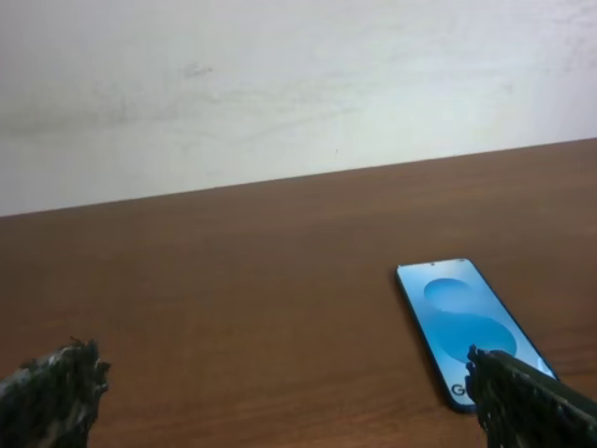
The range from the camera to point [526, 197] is 51 centimetres.
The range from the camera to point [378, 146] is 63 centimetres.
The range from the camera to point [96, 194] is 61 centimetres.
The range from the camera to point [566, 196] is 51 centimetres.
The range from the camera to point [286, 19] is 53 centimetres.
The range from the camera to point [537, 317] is 34 centimetres.
